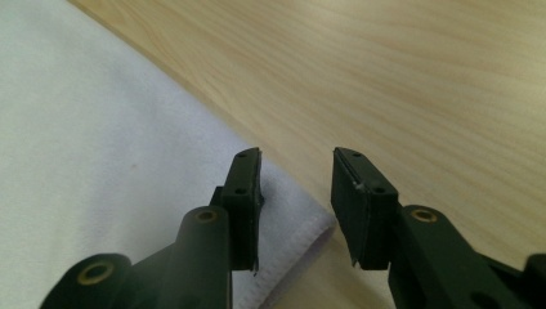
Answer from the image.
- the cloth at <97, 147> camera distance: 6.2 inches
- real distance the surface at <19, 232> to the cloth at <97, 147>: 2.1 inches
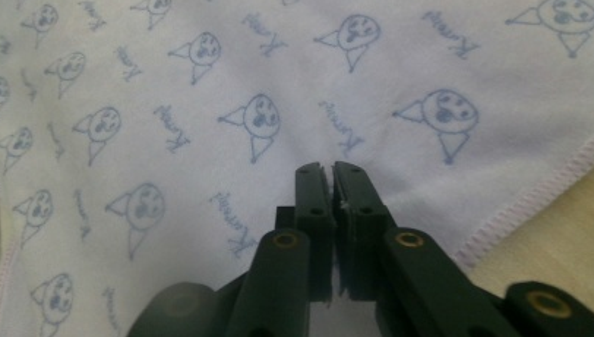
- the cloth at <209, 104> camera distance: 7.0 inches
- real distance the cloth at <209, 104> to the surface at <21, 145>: 5.4 inches
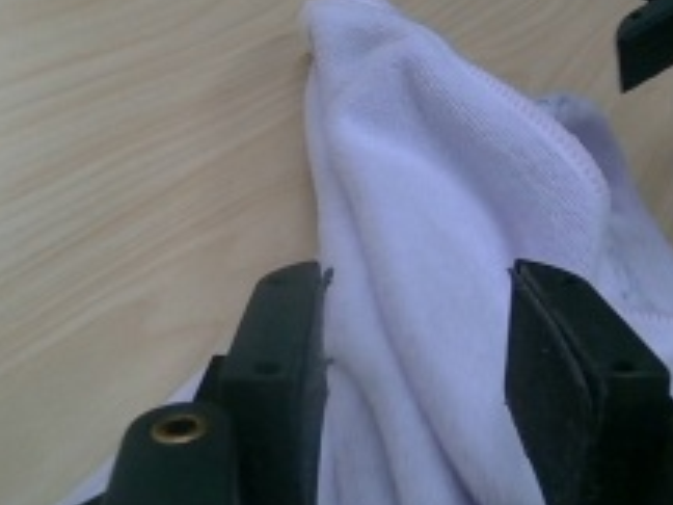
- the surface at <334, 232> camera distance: 9.2 inches
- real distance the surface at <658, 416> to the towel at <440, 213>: 6.1 inches
